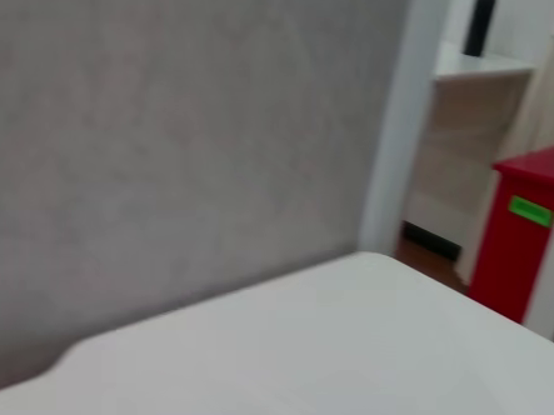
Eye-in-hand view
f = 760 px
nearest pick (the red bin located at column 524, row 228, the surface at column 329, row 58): the surface at column 329, row 58
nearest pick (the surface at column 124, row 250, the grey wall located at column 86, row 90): the grey wall located at column 86, row 90
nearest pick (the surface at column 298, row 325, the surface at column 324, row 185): the surface at column 298, row 325
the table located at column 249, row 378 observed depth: 0.568 meters
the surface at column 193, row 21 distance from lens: 0.557 meters
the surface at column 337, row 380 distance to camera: 0.586 meters
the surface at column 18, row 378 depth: 0.563 meters
